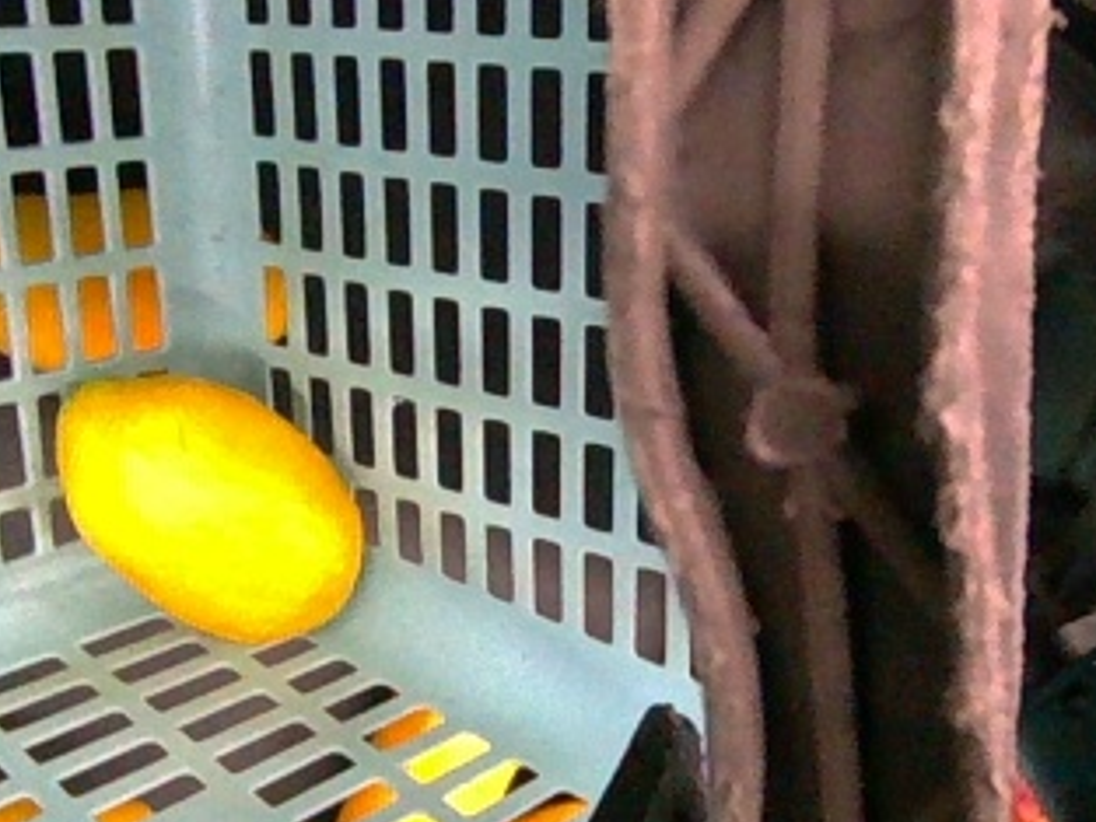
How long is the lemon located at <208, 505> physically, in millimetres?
Estimated 79 millimetres.

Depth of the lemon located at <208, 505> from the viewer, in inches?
Close to 12 inches.

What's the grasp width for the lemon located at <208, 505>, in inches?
I'd say 2 inches.

